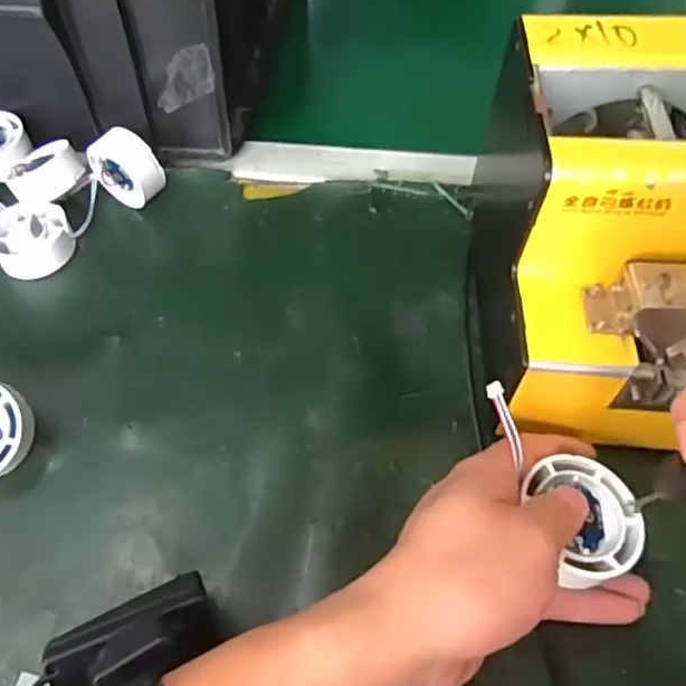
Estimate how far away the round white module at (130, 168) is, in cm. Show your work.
Endpoints: (98, 138), (154, 197)
True size ≈ 6.0 cm
Size in the image = sqrt((154 - 98)^2 + (197 - 138)^2) = 81 px
Focal length ≈ 640 px
Depth = focal length * true size / size in the image = 640 * 6.0 / 81 = 47.4 cm
